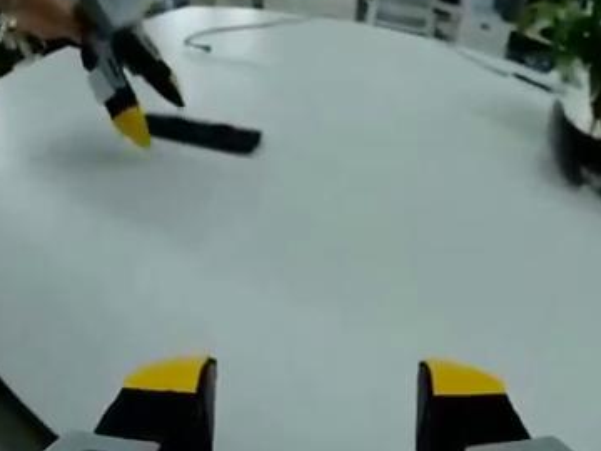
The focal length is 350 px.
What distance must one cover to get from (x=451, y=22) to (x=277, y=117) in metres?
2.452

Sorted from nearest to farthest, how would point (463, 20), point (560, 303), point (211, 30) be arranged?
point (560, 303) → point (211, 30) → point (463, 20)

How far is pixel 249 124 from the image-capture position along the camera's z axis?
0.396 meters

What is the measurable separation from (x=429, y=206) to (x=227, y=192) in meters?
0.180

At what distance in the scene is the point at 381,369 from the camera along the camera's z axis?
19.1 centimetres

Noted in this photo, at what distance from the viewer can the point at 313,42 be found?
0.713 metres

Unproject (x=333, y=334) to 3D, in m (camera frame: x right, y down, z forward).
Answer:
(0.019, 0.067, 0.208)

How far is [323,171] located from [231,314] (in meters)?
0.174

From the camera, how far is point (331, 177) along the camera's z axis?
32.8cm

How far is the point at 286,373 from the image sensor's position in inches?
7.39

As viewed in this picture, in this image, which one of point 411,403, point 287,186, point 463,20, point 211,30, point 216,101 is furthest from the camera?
point 463,20

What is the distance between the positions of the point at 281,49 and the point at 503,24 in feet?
7.476

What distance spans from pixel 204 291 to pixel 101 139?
0.260m

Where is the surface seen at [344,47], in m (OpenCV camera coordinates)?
(0.095, -0.385, 0.696)

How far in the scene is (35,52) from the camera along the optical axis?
156.7 centimetres

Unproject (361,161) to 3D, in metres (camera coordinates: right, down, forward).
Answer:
(0.062, -0.065, 0.353)

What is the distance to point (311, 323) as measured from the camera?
213mm

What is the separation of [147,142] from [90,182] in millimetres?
70

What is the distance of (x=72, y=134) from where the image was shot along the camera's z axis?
1.204 feet

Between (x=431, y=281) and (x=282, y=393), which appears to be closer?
(x=282, y=393)

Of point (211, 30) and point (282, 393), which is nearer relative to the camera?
point (282, 393)

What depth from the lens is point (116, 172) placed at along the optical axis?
31.4 centimetres

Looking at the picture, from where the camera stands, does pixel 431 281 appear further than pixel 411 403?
Yes
